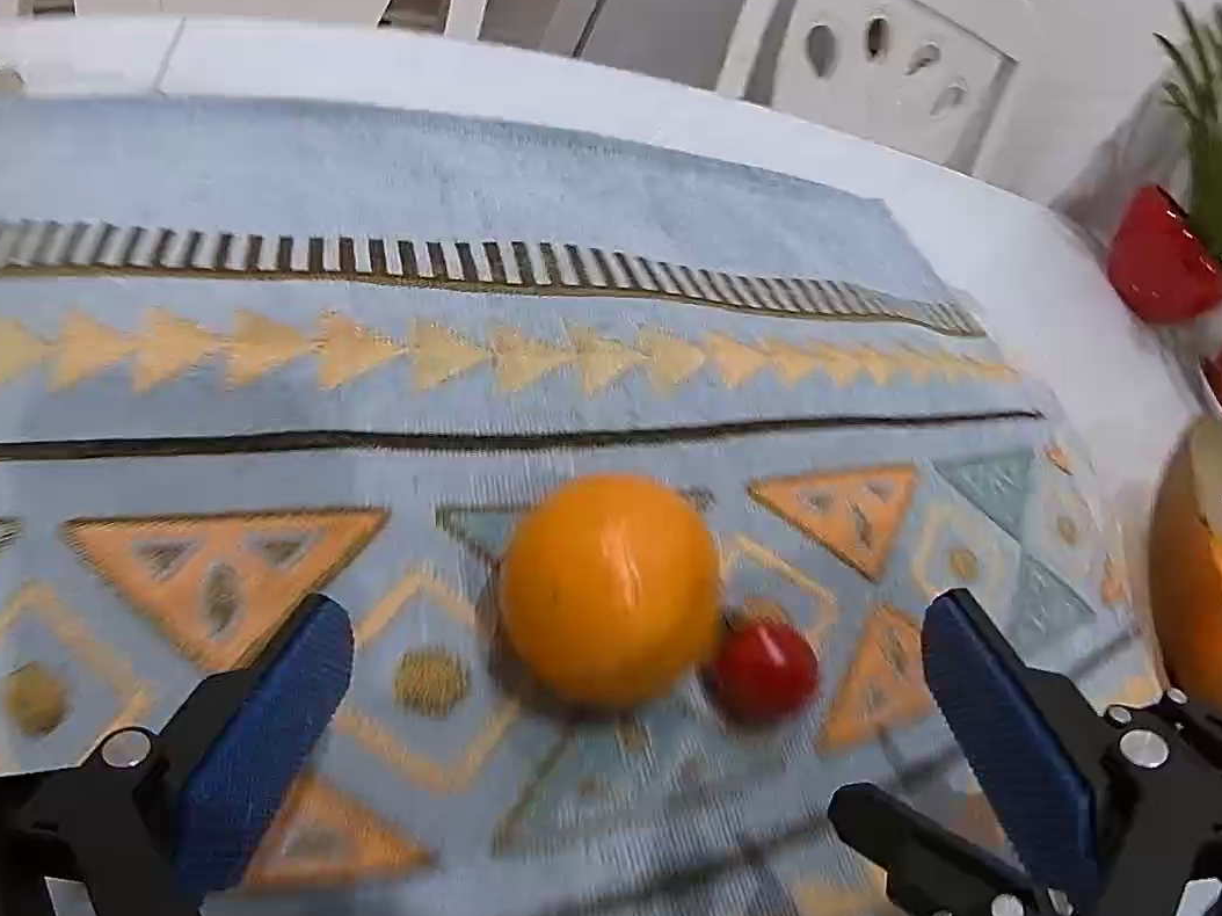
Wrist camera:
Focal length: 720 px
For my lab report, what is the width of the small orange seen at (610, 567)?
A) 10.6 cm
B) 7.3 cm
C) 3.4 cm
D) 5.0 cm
D
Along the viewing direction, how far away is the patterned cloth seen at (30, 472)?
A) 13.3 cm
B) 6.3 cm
A
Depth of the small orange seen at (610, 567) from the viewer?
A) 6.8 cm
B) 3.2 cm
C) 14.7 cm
C
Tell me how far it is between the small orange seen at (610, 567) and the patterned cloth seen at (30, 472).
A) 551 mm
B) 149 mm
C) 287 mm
B
